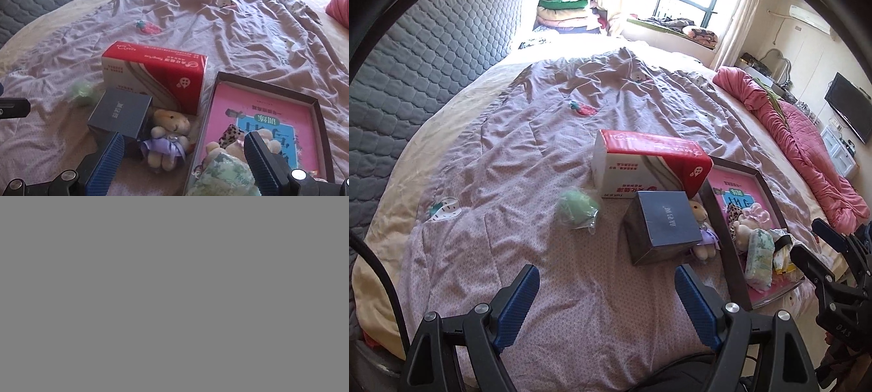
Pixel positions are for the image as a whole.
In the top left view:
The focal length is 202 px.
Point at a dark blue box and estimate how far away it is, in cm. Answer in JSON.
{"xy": [121, 115], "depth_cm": 25.9}
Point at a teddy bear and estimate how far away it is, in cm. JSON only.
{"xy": [168, 138], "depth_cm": 28.2}
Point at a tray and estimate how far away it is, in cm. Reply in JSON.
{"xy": [324, 138], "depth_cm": 28.6}
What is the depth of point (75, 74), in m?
0.39
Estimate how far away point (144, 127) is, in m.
0.27
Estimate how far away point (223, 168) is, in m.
0.20
